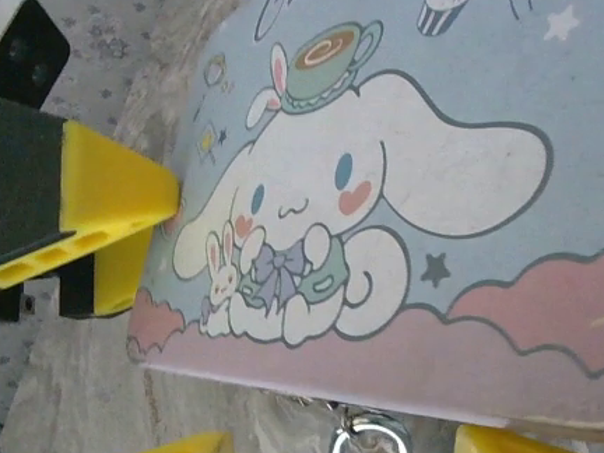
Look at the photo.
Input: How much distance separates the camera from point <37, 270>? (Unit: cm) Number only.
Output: 17.5
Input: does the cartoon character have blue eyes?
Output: yes, its eyes are blue.
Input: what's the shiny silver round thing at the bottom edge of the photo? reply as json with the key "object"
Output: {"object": "metal ring"}
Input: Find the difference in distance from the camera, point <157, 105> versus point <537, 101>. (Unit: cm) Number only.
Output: 44.5
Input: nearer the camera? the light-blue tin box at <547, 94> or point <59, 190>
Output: light-blue tin box at <547, 94>
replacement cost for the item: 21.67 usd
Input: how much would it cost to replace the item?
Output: 21.67 usd
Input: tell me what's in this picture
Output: a pastel blue and pink surface printed with a cute white long-eared character, with black and yellow gripper parts on the left and a metal ring at the bottom.
